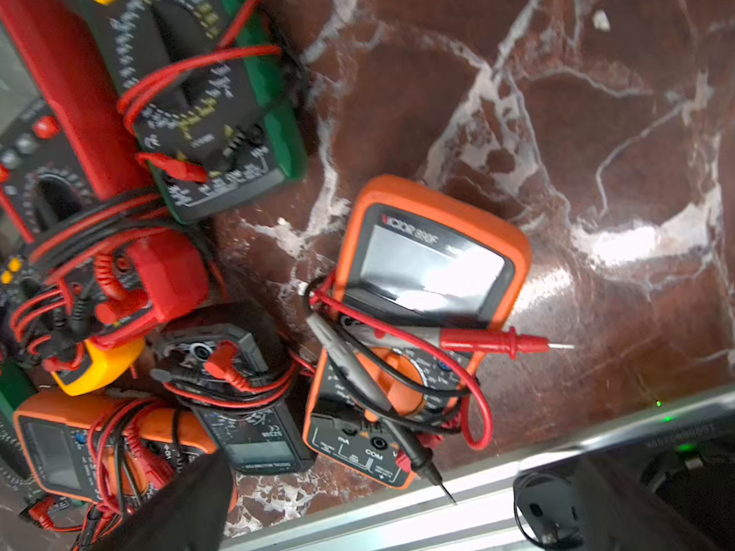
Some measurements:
**So is the orange multimeter near (420, 316) further from the camera than 0.097 meters, would you say? (yes/no)**
yes

**From where this photo was taken, how far away is the spot at (538, 399)? Report lengths in m. A rough figure will do.**
0.21 meters

**What depth would a depth sensor at the camera report for the spot at (596, 158)? Report lengths in m. A rough figure will do.**
0.16 meters

**how far behind the spot at (471, 102), depth-wise, is the spot at (358, 477)? Report lengths in m. A rough figure will do.**
0.11 meters

